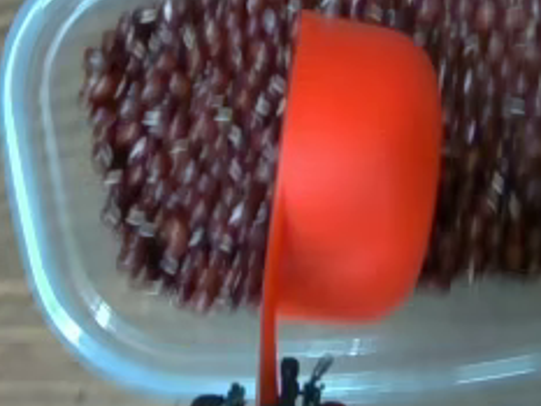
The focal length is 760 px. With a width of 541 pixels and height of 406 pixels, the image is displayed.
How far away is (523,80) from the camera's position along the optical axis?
0.195m

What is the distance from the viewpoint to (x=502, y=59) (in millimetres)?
195

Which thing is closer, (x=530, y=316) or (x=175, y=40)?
(x=175, y=40)

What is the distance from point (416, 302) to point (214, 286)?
7.1 centimetres

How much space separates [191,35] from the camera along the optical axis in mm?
207

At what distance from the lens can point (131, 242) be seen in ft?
0.716

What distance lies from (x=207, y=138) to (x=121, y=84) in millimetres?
29

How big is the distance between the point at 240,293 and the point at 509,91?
0.303 ft

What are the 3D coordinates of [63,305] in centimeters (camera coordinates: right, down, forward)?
(-5.2, 2.6, 19.6)

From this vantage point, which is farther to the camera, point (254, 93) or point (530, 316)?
point (530, 316)

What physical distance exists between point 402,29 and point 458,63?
18 millimetres

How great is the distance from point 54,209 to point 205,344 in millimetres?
59

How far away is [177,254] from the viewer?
217 mm

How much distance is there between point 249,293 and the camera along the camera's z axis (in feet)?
0.706

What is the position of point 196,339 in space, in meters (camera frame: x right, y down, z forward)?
(-0.021, 0.039, 0.221)

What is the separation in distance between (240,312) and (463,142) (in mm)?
81

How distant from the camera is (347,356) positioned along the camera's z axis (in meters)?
0.254

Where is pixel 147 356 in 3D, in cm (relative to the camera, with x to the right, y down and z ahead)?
(-3.1, 3.9, 19.4)

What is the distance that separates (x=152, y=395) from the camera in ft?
0.906

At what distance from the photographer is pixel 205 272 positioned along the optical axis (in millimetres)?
216
